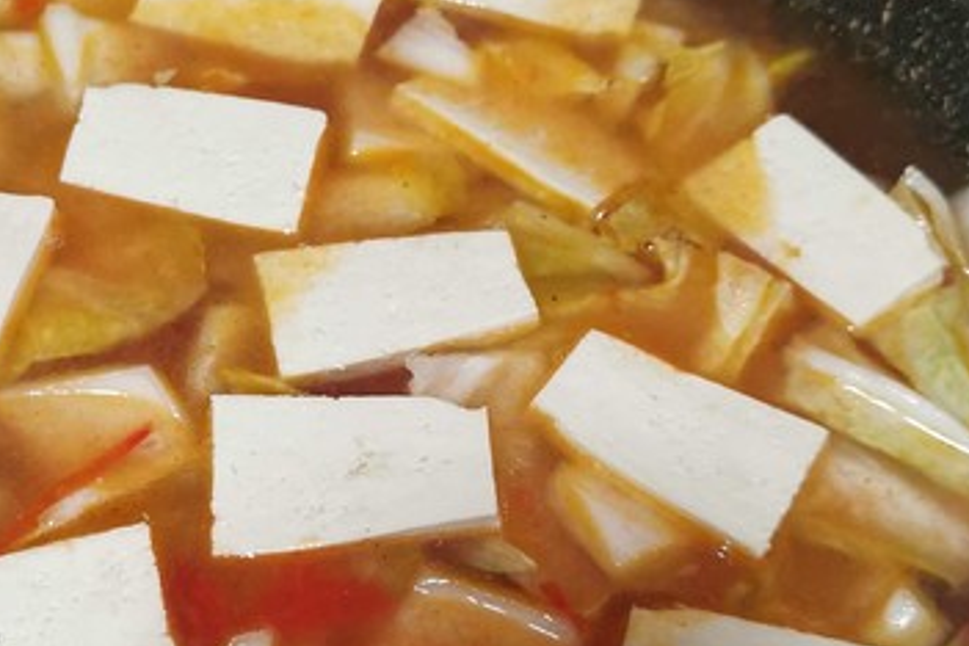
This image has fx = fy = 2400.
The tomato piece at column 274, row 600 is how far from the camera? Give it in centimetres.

41.6 cm

